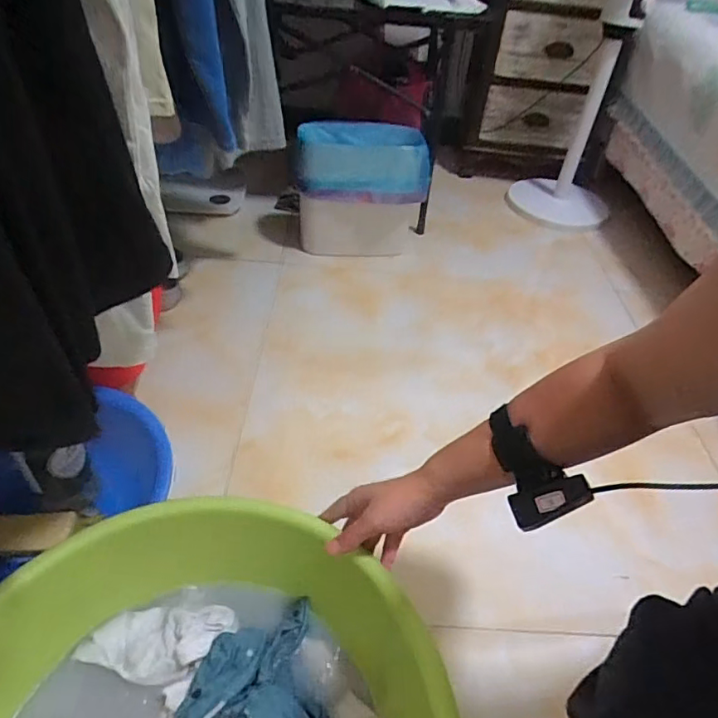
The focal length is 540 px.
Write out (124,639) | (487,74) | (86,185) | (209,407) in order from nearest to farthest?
(86,185)
(124,639)
(209,407)
(487,74)

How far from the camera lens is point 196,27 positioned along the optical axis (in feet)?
2.262

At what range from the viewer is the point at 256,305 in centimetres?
112.1

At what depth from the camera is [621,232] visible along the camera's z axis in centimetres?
145.6

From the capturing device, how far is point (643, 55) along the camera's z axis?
1307 millimetres

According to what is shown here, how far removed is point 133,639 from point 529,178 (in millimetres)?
1556

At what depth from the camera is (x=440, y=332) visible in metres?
1.118

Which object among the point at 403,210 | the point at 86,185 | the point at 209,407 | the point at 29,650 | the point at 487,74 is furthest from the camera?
the point at 487,74

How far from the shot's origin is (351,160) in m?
1.143

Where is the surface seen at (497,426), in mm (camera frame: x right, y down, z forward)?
(128, 63, 496)

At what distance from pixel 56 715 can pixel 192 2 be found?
806 mm

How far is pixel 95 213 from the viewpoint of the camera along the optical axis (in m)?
0.411

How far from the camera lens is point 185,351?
3.307 feet

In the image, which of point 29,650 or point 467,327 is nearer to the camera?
point 29,650

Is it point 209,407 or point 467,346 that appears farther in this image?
point 467,346

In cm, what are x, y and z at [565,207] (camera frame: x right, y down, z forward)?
(58.0, -42.4, 150.1)

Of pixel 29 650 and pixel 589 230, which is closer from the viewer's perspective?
pixel 29 650

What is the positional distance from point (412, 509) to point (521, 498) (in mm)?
104

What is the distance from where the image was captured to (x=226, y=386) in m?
0.952

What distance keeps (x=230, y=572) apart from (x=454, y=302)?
787 mm

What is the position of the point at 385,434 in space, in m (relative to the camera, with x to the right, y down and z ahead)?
(0.044, 0.122, 0.871)

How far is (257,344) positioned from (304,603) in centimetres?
53.6

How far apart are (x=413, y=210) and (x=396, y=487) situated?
855 millimetres
